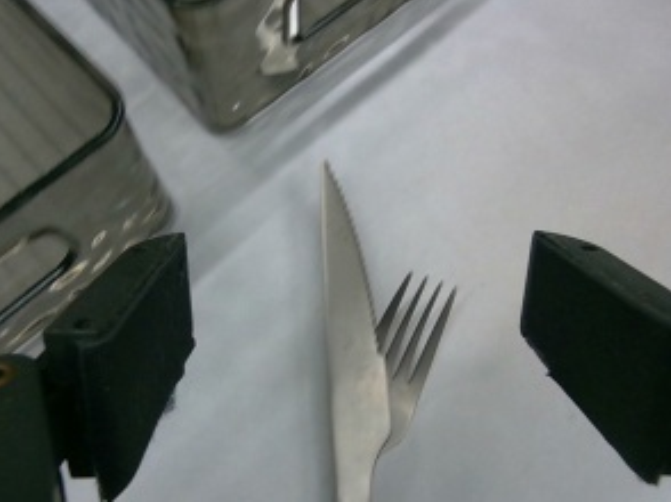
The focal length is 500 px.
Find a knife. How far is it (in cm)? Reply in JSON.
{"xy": [345, 332], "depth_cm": 16.8}
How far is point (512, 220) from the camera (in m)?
0.200
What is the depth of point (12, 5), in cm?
20.9
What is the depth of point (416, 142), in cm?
20.7
